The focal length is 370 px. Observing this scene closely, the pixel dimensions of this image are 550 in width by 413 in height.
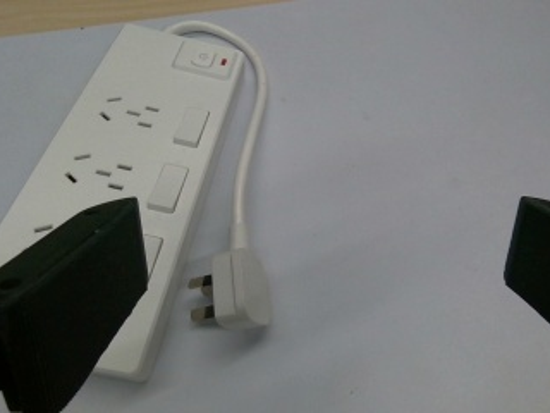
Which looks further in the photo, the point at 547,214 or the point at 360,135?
the point at 360,135

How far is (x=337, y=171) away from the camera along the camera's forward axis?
9.87 inches

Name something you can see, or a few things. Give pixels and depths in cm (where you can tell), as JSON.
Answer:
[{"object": "power strip", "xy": [98, 198]}, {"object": "cable", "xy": [253, 129]}, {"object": "plug", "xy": [234, 288], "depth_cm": 17.2}]

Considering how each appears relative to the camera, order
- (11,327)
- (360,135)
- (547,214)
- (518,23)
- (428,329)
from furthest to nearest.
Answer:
(518,23) → (360,135) → (428,329) → (547,214) → (11,327)

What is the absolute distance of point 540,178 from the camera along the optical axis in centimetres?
27.2

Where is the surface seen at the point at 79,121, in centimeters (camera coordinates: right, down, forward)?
(-11.0, -4.8, 21.8)

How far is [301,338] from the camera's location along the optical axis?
0.648ft

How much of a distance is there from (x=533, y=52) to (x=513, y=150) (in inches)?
5.60

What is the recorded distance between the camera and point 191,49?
0.826ft

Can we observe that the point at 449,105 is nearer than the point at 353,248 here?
No

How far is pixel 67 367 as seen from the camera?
0.07 metres

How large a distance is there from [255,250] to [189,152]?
67 millimetres

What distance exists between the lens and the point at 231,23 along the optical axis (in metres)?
0.31

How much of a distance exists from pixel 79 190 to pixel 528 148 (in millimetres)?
318

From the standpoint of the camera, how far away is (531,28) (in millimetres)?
368

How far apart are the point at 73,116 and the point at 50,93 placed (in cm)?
5.2

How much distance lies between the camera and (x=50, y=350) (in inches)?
2.47

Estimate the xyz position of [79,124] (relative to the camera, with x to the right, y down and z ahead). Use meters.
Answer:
(-0.109, -0.046, 0.217)
